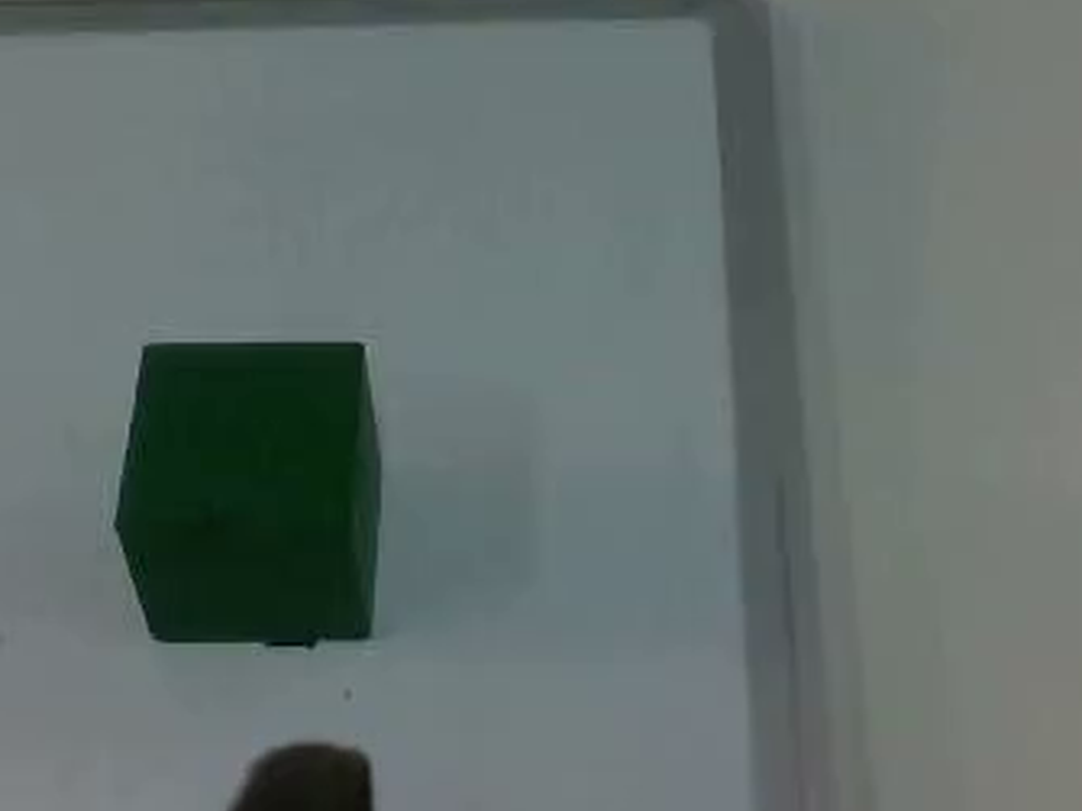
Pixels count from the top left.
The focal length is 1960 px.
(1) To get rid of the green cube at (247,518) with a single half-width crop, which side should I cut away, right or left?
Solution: left
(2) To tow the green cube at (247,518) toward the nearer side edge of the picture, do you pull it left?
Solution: yes
